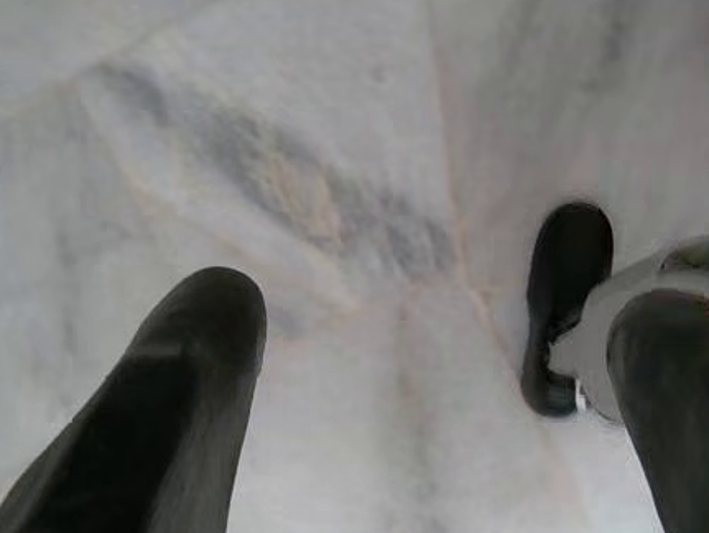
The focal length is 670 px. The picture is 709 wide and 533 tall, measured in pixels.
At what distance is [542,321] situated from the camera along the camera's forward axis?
1.636 ft

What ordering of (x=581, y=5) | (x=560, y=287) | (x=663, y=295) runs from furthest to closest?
(x=581, y=5) > (x=560, y=287) > (x=663, y=295)

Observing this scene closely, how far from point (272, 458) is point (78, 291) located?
0.253 m

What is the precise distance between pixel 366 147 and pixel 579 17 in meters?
0.228

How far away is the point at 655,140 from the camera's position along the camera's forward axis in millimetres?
599

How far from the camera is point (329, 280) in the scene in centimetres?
64.1

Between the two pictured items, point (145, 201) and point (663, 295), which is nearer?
point (663, 295)

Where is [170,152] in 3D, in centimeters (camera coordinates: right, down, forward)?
(-17.4, -10.8, 64.8)

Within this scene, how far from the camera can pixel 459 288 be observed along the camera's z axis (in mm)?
624

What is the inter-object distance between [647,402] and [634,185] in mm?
567

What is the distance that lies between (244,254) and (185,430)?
0.597 m

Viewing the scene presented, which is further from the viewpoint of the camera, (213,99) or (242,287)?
(213,99)

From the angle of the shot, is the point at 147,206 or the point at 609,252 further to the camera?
the point at 147,206

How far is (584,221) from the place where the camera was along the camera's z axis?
1.712 ft

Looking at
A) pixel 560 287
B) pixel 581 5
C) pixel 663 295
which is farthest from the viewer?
pixel 581 5

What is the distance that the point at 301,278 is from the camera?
2.119ft

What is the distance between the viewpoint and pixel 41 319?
674 mm

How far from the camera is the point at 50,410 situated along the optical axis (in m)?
0.689

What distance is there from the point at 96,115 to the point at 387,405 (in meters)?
0.392

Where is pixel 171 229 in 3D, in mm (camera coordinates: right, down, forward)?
(-174, -35, 652)

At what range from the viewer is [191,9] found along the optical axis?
0.643 metres

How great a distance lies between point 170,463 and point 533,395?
476mm

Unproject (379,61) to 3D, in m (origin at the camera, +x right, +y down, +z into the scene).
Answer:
(0.023, -0.189, 0.624)
